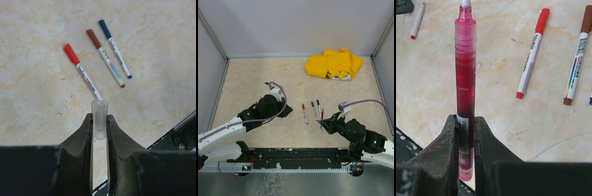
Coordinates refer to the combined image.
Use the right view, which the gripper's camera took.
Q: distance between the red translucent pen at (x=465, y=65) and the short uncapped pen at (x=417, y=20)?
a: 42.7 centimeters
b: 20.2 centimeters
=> a
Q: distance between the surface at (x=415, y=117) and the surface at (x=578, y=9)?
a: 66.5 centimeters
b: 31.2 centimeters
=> b
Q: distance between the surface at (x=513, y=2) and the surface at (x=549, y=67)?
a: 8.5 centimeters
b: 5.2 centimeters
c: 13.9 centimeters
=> c
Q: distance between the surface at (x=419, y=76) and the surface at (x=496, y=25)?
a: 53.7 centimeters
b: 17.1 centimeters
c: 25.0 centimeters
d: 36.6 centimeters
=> b
